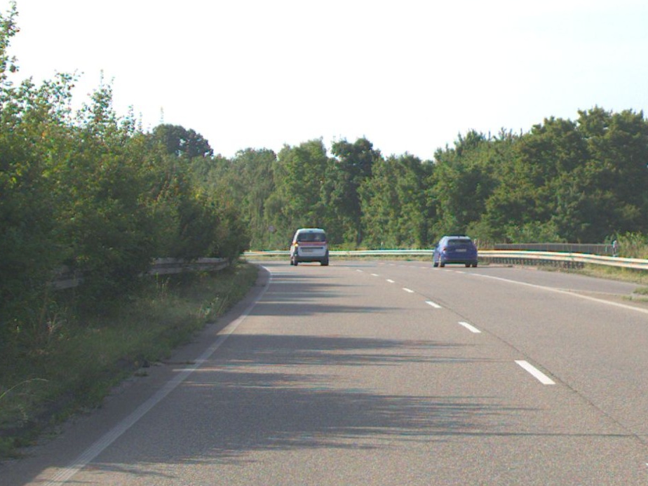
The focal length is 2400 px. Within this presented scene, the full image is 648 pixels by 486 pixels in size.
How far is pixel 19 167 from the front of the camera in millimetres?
19730

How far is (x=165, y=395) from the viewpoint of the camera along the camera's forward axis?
2090cm

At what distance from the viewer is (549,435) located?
17097 millimetres

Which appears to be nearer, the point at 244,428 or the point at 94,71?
the point at 244,428

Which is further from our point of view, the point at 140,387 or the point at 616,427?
the point at 140,387

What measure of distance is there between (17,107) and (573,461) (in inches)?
253

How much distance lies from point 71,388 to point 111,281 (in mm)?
10922

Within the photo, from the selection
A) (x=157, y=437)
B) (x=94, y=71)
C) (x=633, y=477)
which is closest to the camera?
(x=633, y=477)

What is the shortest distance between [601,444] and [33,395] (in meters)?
4.45

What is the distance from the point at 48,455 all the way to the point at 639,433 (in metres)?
4.38

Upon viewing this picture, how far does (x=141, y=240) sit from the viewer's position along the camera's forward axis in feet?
95.2

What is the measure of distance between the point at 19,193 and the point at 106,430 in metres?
2.99

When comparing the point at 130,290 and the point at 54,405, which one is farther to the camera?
the point at 130,290

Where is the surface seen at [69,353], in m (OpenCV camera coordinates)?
(-2.36, 1.02, 22.37)

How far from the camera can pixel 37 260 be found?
1928cm

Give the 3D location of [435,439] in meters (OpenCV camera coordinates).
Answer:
(0.77, 1.36, 16.74)

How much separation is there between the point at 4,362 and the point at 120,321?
7.50m

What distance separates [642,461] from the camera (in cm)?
1520

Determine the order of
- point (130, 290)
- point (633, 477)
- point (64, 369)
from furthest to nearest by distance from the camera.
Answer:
point (130, 290) → point (64, 369) → point (633, 477)

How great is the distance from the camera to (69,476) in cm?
1441

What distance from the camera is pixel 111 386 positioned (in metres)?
20.2

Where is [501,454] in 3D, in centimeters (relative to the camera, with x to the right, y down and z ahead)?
(117, 138, 1581)

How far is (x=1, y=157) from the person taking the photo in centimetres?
1872
